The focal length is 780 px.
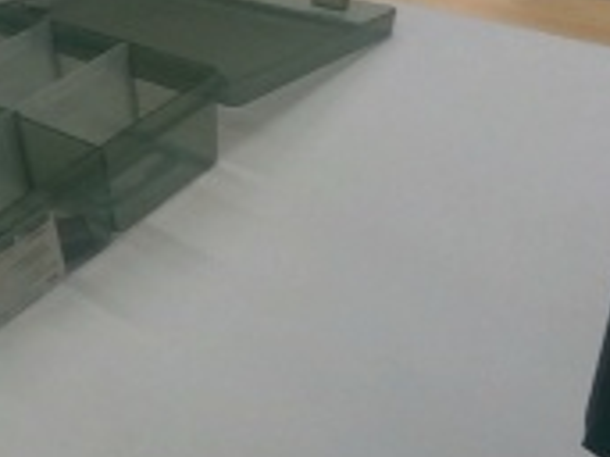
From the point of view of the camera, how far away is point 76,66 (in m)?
0.34

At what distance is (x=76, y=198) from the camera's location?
0.830 feet

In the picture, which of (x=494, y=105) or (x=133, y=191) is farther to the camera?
(x=494, y=105)

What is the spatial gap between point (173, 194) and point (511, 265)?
125mm

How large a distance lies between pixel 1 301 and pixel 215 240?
0.08 m

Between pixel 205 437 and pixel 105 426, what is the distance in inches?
1.17

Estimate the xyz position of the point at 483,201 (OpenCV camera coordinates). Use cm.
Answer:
(6.3, -0.9, 30.3)

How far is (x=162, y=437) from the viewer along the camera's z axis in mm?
212

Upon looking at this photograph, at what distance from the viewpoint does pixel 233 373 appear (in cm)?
23.3

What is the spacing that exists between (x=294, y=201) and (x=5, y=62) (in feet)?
0.46

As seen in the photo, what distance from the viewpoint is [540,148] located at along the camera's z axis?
0.33 metres

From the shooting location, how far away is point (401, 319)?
0.829 feet

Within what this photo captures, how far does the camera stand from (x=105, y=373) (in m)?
0.23

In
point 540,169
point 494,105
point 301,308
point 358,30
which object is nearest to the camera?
point 301,308

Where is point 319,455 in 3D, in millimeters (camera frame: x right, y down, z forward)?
(4, 61, 210)

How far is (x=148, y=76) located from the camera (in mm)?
323

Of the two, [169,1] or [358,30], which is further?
[169,1]

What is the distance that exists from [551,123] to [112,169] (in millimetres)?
185

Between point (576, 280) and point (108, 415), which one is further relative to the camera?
point (576, 280)

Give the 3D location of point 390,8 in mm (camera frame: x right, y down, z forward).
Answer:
(39, -107, 408)

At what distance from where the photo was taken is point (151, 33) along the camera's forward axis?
41.6cm

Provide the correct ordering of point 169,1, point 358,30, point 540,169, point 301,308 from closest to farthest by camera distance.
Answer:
point 301,308
point 540,169
point 358,30
point 169,1

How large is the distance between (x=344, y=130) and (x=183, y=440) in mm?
174
